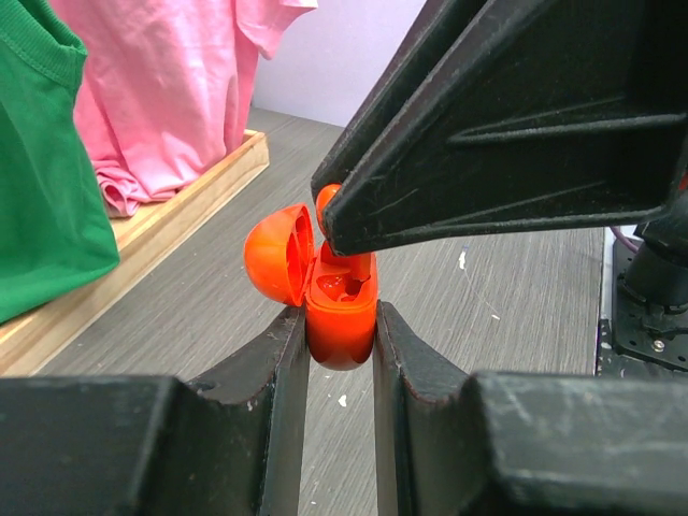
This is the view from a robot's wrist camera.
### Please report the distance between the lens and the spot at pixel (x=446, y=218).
Its depth is about 10.5 cm.

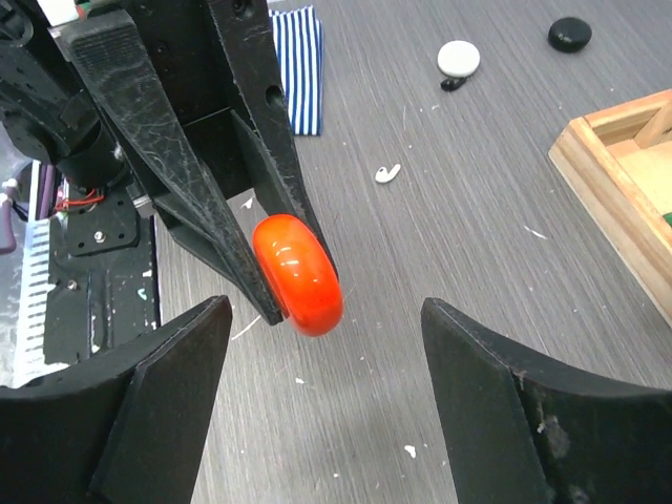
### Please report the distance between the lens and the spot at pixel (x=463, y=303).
Its depth is about 37.8 cm.

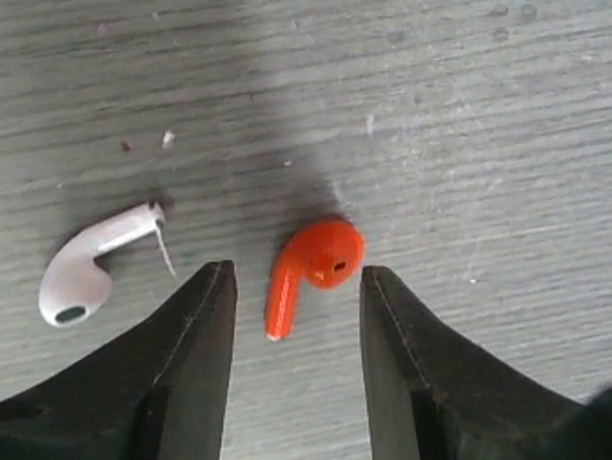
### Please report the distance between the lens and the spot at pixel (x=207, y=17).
Its depth is about 14.2 cm.

